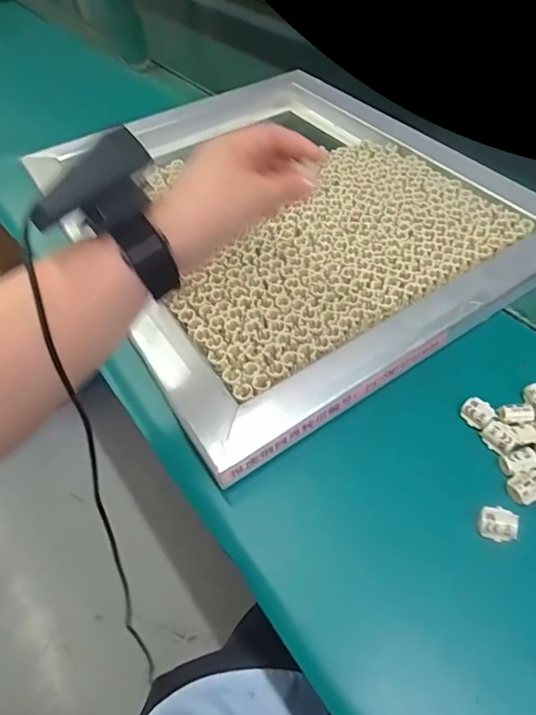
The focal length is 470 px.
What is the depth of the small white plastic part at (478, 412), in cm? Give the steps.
Edges: (465, 400), (488, 424)
True span ≈ 2.4 cm
Span in the image = √((488 − 465)² + (424 − 400)²) = 33 px
Distance = focal length × true span / span in the image = 470 × 2.4 / 33 = 34.2 cm
